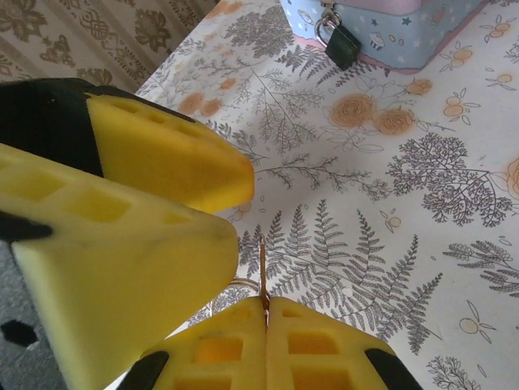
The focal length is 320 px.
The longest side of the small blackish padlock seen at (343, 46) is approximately 5.3 cm.
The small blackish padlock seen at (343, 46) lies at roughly 29.3 cm from the camera.
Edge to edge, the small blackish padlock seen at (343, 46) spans 2.8 cm.
